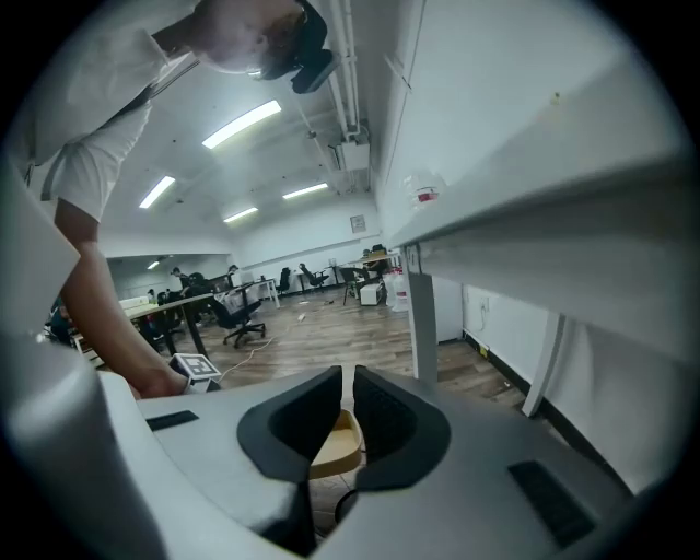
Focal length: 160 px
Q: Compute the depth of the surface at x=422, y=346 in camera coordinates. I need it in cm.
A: 34 centimeters
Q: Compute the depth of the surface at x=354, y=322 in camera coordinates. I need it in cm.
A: 205 centimeters
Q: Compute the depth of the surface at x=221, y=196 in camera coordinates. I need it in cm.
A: 365 centimeters
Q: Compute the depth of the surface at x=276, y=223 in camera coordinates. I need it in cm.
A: 501 centimeters
